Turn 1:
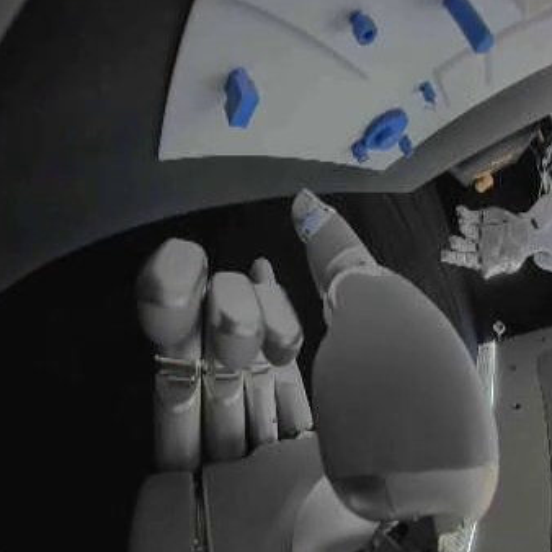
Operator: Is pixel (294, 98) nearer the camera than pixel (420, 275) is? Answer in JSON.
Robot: {"estimate": true}
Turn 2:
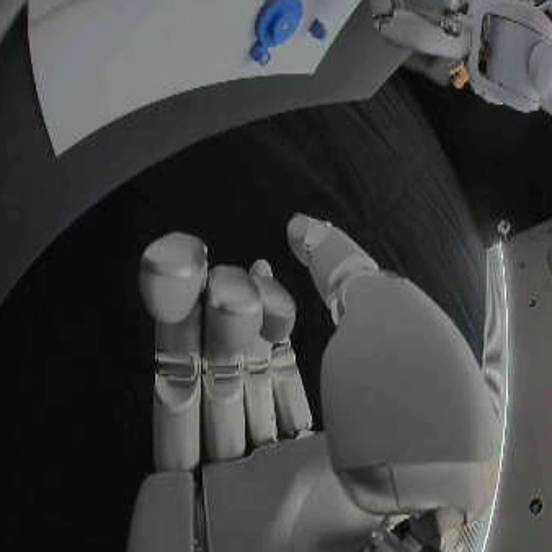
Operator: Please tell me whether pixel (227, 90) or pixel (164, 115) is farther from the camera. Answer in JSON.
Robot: {"estimate": "pixel (227, 90)"}
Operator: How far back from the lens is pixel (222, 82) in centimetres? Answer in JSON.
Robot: {"estimate_cm": 24.5}
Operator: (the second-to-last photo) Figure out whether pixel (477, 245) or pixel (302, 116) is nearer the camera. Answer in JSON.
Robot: {"estimate": "pixel (302, 116)"}
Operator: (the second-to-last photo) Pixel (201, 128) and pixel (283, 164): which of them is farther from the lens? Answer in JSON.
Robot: {"estimate": "pixel (283, 164)"}
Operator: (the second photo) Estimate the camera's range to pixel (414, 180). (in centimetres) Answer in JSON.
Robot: {"estimate_cm": 127.7}
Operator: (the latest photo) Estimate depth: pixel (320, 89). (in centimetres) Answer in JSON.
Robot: {"estimate_cm": 41.8}
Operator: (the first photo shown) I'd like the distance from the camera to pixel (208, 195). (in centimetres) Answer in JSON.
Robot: {"estimate_cm": 24.9}
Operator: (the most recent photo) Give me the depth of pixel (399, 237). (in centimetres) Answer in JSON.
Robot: {"estimate_cm": 103.1}
